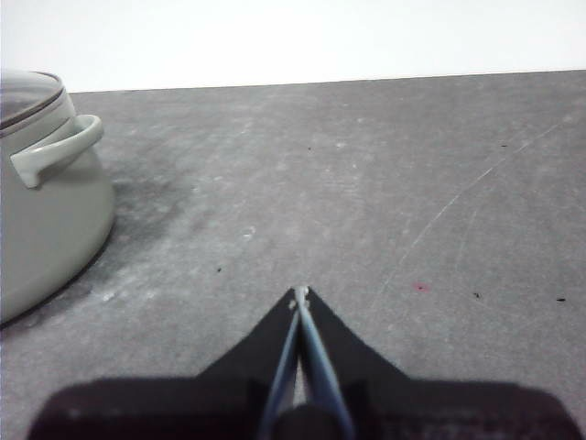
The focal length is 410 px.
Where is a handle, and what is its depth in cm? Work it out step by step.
Location: (53, 148)
Opposite edges: (18, 174), (101, 122)
Apparent size = √((101 − 18)² + (174 − 122)²) = 98 px
Actual size ≈ 6.4 cm
Distance from the camera = focal length × actual size ÷ apparent size = 410 × 6.4 ÷ 98 = 26.8 cm
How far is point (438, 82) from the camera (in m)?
0.684
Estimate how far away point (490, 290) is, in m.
0.290
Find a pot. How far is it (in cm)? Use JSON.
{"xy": [58, 192], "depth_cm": 29.6}
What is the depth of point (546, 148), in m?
0.452
